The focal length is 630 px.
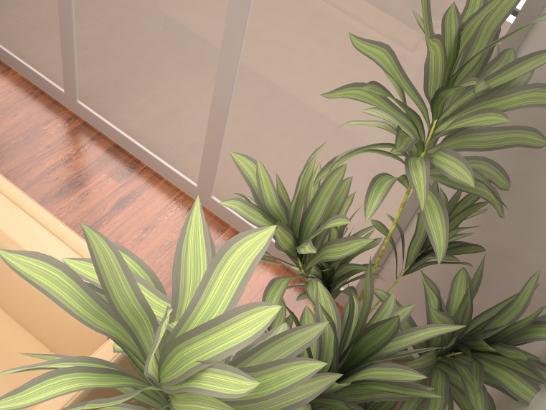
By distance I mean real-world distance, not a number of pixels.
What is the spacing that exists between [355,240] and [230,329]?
973mm

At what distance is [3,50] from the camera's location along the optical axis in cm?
386

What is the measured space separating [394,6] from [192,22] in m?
0.97

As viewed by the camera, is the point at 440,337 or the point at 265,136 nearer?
the point at 440,337

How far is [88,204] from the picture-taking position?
3.41 meters

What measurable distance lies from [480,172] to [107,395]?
1433 millimetres

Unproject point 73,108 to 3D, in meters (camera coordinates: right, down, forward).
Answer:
(-1.19, -0.58, 3.77)

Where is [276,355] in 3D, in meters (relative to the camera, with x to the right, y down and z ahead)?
(0.01, 0.26, 1.07)

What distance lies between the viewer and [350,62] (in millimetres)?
2451

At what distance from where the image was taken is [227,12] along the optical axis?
2.66m

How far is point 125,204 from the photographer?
3.47 m

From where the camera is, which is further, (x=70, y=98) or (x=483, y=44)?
(x=70, y=98)

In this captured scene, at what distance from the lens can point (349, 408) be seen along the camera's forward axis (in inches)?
59.6

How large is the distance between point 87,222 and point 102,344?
49.9 inches

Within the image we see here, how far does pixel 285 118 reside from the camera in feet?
9.21

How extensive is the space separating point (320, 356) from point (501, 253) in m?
1.15

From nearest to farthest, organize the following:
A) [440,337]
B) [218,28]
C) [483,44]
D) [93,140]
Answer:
1. [483,44]
2. [440,337]
3. [218,28]
4. [93,140]

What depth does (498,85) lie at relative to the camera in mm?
1675

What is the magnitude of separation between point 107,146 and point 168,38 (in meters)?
0.99

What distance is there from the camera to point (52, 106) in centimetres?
381

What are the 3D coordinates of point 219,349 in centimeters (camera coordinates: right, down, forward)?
(-7, 20, 86)

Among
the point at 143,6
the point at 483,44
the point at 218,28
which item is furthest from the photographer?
the point at 143,6

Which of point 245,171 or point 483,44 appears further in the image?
point 245,171
